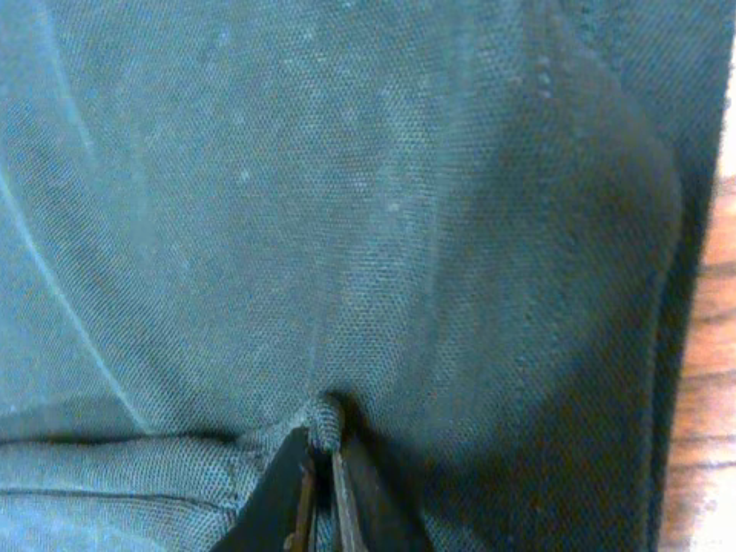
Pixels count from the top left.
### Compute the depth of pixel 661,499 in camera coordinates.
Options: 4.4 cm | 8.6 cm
8.6 cm

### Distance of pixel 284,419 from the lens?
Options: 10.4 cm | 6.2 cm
10.4 cm

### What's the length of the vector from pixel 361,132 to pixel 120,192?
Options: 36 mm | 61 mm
61 mm

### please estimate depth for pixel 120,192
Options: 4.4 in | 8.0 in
4.4 in

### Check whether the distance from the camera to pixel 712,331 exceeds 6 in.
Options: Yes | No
No

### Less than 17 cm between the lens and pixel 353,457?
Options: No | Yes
Yes

